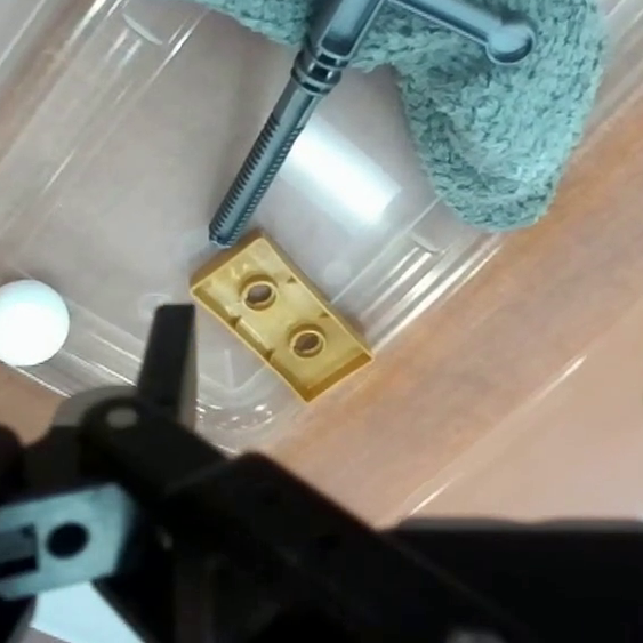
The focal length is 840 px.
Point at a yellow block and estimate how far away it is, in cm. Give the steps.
Location: (281, 319)
Opposite edges: (220, 255), (337, 382)
Size in pixels = √((337 − 220)² + (382 − 255)²) = 173 px
Actual size ≈ 7.9 cm
Depth = focal length × actual size / size in pixels = 840 × 7.9 / 173 = 38.4 cm
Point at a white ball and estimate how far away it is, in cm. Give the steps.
Location: (24, 324)
Opposite edges: (4, 362), (44, 283)
Size in pixels = √((44 − 4)² + (362 − 283)²) = 89 px
Actual size ≈ 3.9 cm
Depth = focal length × actual size / size in pixels = 840 × 3.9 / 89 = 36.8 cm
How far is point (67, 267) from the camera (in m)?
0.367
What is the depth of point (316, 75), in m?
0.288
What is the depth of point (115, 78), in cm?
33.1
